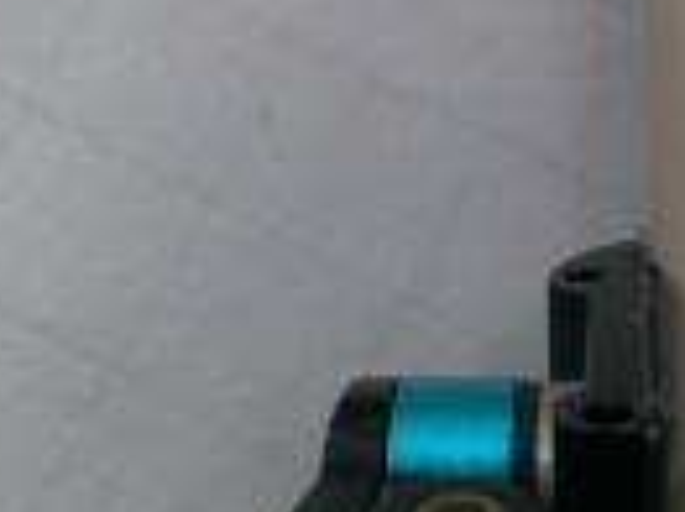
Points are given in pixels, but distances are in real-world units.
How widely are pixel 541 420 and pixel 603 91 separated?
55mm

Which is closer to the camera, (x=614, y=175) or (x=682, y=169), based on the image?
(x=682, y=169)

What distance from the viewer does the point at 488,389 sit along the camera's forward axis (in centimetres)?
8.0

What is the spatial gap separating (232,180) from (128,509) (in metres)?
0.036

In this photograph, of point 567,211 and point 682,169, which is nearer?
point 682,169

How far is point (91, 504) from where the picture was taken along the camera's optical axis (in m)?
0.123

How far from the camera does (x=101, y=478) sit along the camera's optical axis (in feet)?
0.405

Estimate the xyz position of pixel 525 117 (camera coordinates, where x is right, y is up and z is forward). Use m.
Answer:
(0.020, 0.015, 0.121)

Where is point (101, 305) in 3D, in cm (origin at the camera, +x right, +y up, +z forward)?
(-2.4, -0.5, 12.7)

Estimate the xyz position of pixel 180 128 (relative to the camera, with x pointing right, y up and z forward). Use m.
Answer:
(-0.016, 0.014, 0.130)

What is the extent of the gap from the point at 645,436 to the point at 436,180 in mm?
57

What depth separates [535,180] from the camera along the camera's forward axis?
120 mm

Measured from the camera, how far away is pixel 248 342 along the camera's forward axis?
12.3cm

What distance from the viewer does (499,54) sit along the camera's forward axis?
0.124 metres

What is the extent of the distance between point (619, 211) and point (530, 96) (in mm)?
16

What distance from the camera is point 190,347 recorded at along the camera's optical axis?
0.124 m

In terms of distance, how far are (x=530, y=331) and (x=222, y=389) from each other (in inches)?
1.27

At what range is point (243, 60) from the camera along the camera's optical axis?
0.130 meters

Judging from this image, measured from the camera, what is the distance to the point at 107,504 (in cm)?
12.3

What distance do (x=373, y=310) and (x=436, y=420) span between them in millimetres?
43
